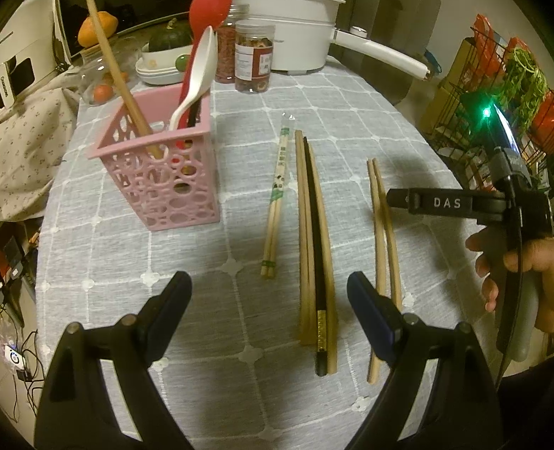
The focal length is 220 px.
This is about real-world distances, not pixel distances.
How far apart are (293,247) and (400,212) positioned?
129 mm

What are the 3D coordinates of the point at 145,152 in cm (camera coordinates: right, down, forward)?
(-7.4, -4.0, 10.1)

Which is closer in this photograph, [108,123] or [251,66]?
[108,123]

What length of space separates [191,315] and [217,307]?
0.021 meters

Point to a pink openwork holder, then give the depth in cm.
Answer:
(164, 182), 12.8 cm

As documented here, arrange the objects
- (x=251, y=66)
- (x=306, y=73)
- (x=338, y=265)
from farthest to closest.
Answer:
(x=306, y=73) > (x=251, y=66) > (x=338, y=265)

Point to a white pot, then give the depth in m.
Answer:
(296, 30), 0.250 m

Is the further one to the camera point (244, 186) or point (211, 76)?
point (244, 186)

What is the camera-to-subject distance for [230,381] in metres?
0.123

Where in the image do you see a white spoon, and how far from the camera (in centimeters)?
(196, 76), 11.2 centimeters

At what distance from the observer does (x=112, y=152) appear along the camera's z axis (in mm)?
89

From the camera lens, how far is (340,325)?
151 millimetres

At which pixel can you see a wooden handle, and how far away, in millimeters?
(118, 76), 98 millimeters

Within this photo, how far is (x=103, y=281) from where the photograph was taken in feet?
0.469

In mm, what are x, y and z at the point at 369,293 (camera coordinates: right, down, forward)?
(43, 32, 91)

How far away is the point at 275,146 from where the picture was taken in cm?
23.9

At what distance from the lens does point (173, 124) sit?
127 mm

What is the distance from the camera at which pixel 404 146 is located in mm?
272

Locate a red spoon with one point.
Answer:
[203,33]

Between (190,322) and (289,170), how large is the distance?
0.171 metres

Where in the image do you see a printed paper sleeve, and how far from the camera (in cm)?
(276, 203), 19.5 cm

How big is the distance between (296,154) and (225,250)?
0.132 metres

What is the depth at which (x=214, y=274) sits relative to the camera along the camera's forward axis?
0.534 ft
